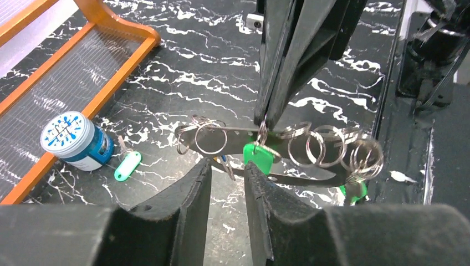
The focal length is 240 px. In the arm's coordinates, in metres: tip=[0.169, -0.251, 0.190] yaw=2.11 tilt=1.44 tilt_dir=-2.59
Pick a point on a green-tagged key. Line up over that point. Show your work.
Green-tagged key: pixel (260, 156)
Spot straight below the gripper: (242, 224)
Gap right in the image ≈ 0.021 m
Gap up in the image ≈ 0.005 m
Image right, in the arm's axes = (cos(yaw), sin(yaw)) = (cos(2.11), sin(2.11)) = (-0.513, 0.858)
Image up, in the arm's axes = (-sin(yaw), cos(yaw)) = (-0.858, -0.513)
Move = gap right × image right + gap up × image up = 0.021 × (-0.513, 0.858) + 0.005 × (-0.858, -0.513) = (-0.015, 0.015) m
New position = tip + move = (0.169, -0.251) + (-0.015, 0.015) = (0.154, -0.236) m
Length of the move = √((-0.015)² + 0.015²) = 0.021 m
Lined up to begin with (within 0.02 m)? 0.021 ≥ 0.02, so no
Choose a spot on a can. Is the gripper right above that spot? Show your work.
Can: pixel (75, 141)
Spot straight below the gripper: (242, 224)
Gap right in the image ≈ -0.211 m
Gap up in the image ≈ 0.094 m
Image right, in the arm's axes = (cos(yaw), sin(yaw)) = (cos(2.11), sin(2.11)) = (-0.513, 0.858)
Image up, in the arm's axes = (-sin(yaw), cos(yaw)) = (-0.858, -0.513)
Move = gap right × image right + gap up × image up = -0.211 × (-0.513, 0.858) + 0.094 × (-0.858, -0.513) = (0.028, -0.229) m
New position = tip + move = (0.169, -0.251) + (0.028, -0.229) = (0.197, -0.480) m
Length of the move = √(0.028² + (-0.229)²) = 0.231 m
Lined up (within 0.02 m)? 0.231 ≥ 0.02, so no
